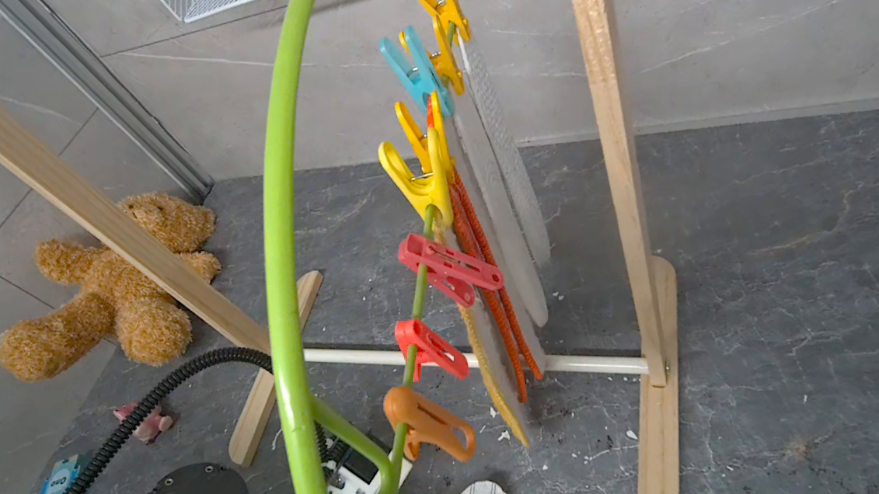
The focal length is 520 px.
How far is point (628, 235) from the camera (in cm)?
30.3
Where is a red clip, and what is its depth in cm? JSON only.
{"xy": [458, 270], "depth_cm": 27.4}
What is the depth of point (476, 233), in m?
0.363
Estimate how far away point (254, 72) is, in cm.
70.9
